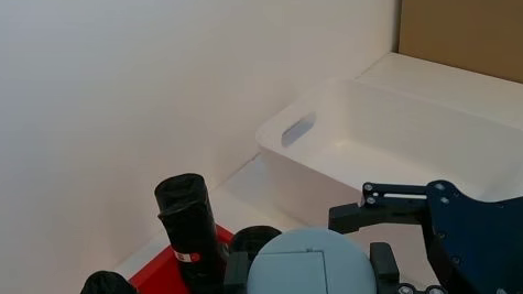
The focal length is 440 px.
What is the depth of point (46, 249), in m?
0.469
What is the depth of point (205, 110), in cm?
59.2
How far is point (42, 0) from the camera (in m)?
0.392
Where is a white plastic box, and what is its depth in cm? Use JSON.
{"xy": [352, 133], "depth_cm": 69.4}
